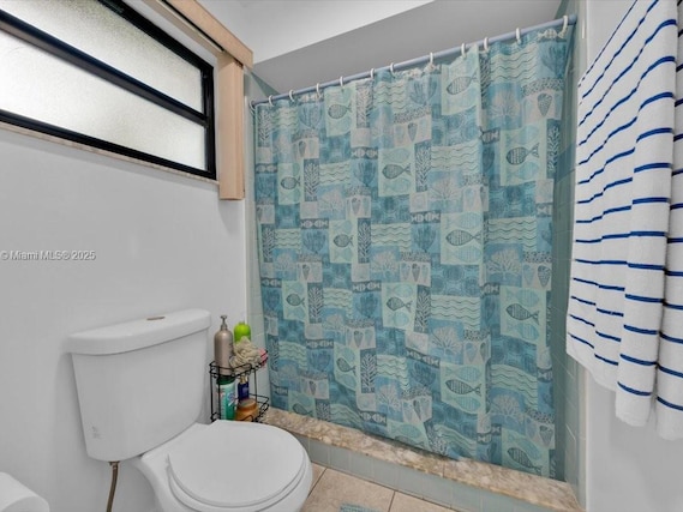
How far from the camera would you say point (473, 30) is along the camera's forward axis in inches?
53.7

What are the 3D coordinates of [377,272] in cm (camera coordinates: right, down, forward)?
(17, 8, 144)

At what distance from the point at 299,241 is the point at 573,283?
1138mm

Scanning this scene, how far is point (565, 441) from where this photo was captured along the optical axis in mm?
1209

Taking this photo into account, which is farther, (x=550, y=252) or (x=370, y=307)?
(x=370, y=307)

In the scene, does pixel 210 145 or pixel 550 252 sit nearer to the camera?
pixel 550 252

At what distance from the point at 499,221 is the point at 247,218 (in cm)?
123

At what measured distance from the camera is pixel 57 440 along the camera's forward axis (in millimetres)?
826

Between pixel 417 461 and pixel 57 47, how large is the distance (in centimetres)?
202

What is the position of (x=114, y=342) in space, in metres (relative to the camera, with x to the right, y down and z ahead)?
(-0.66, 0.25, 0.83)

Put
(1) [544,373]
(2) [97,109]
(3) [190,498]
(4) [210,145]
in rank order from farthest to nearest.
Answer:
(4) [210,145], (1) [544,373], (2) [97,109], (3) [190,498]

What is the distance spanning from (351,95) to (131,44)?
3.08 feet

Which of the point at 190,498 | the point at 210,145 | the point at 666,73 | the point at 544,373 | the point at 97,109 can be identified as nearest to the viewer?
the point at 666,73

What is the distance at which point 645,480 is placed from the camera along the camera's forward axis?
0.75 m

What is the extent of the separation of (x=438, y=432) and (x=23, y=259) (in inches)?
62.9

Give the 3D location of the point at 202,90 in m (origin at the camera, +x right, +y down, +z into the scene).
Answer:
(-0.70, -0.83, 1.47)

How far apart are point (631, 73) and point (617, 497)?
3.47 feet

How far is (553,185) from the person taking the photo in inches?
48.2

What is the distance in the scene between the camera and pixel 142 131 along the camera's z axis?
1.18 m

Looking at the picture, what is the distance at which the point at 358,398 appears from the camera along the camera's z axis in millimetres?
1462

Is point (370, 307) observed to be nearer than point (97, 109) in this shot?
No

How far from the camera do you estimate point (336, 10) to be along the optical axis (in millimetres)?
1357

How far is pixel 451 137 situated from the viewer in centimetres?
131
